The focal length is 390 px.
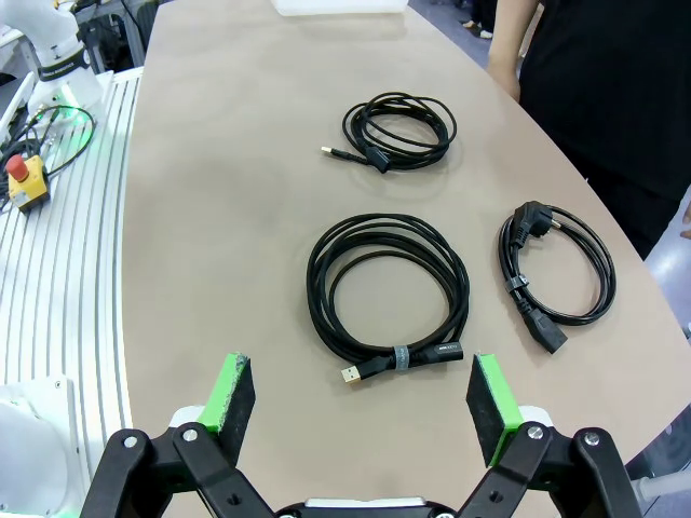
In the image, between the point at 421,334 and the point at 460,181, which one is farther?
the point at 460,181

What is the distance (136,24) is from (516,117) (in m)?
1.806

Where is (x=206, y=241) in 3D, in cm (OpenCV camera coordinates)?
(-14.3, -2.8, 37.8)

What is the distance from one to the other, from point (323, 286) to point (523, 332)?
0.195 meters

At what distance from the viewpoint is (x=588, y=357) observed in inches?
13.23

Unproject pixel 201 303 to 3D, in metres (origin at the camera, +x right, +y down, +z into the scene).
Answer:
(-0.135, 0.032, 0.341)

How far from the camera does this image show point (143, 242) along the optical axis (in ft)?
1.218

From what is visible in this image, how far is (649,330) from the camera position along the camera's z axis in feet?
1.169

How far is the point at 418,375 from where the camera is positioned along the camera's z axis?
0.320 m

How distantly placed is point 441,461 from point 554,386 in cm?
13.1

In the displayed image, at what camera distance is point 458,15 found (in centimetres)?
297.7

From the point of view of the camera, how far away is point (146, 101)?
20.09 inches

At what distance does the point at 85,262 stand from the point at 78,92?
469 mm

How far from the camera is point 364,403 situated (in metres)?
0.304

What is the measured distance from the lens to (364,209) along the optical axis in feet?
1.357

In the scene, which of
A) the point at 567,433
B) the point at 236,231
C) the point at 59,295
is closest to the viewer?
the point at 567,433

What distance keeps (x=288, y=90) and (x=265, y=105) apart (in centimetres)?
5.1

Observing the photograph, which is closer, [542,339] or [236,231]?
[542,339]

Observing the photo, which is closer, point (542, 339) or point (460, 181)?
point (542, 339)

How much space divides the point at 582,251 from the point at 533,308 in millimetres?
128

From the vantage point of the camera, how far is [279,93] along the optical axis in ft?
1.731

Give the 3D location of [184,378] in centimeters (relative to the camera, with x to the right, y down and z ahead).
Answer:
(-13.9, 9.2, 30.1)

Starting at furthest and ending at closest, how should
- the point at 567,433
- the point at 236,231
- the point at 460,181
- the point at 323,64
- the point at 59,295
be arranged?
the point at 323,64
the point at 59,295
the point at 460,181
the point at 236,231
the point at 567,433
